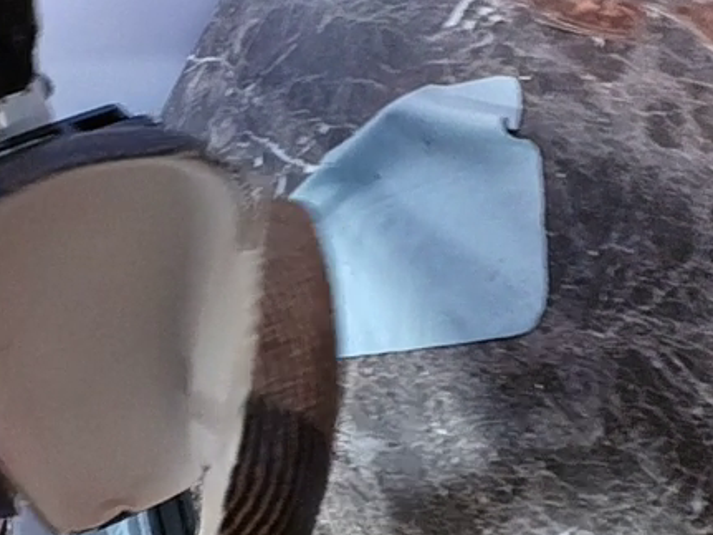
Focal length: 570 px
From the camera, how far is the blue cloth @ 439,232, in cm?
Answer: 23.0
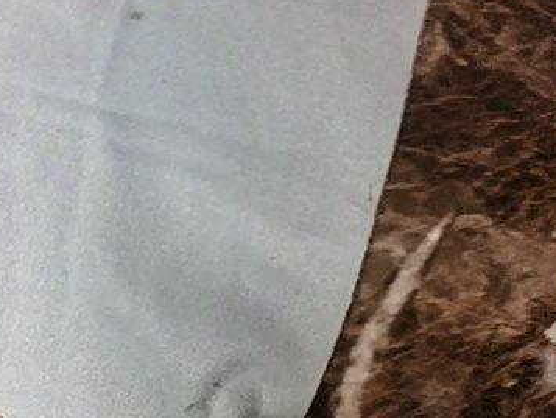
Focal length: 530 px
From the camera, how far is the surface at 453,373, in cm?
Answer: 9.1
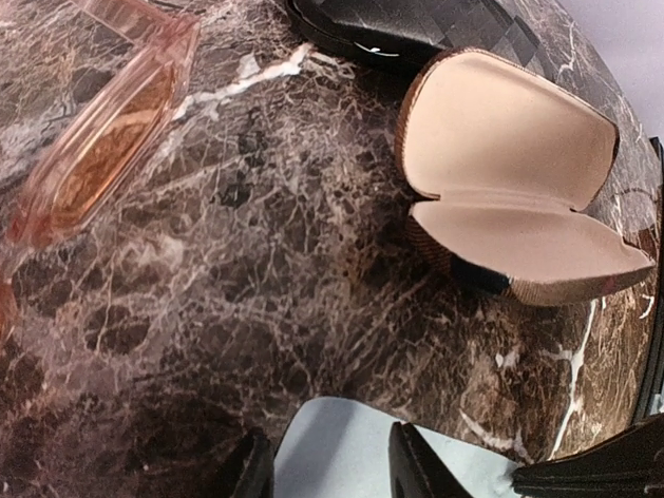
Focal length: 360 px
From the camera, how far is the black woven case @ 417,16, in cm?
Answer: 12.3
